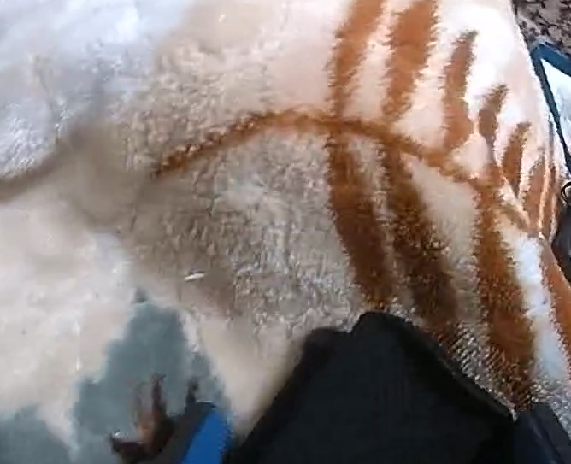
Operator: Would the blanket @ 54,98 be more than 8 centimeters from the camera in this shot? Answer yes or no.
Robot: yes
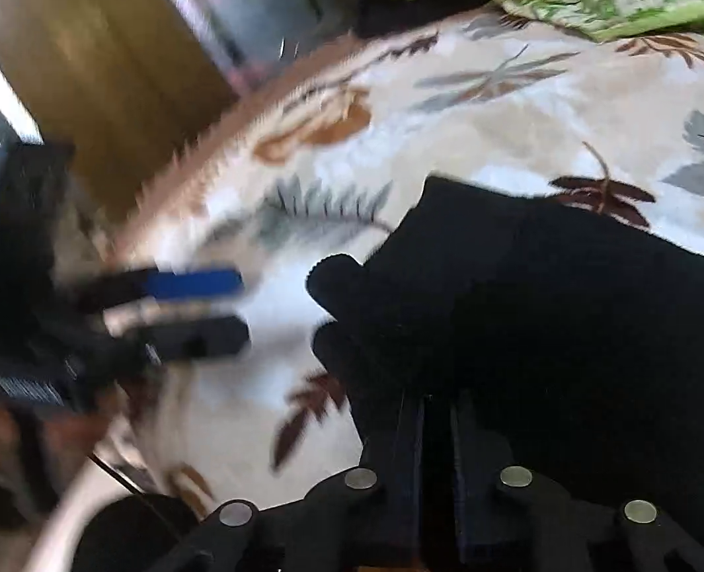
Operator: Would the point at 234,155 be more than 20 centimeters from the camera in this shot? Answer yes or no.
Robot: yes
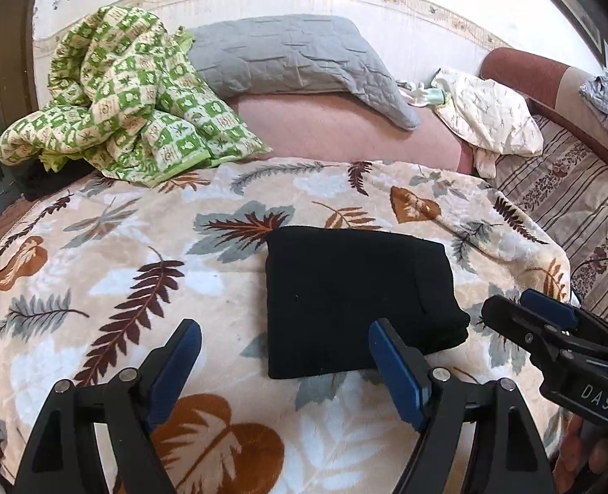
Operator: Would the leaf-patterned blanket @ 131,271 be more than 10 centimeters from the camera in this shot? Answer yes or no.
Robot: yes
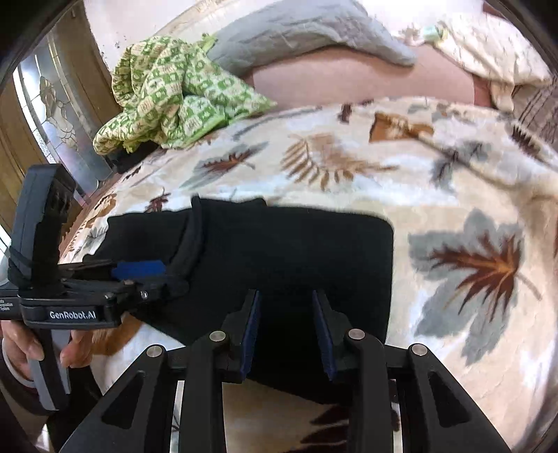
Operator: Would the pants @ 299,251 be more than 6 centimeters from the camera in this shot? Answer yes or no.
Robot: yes
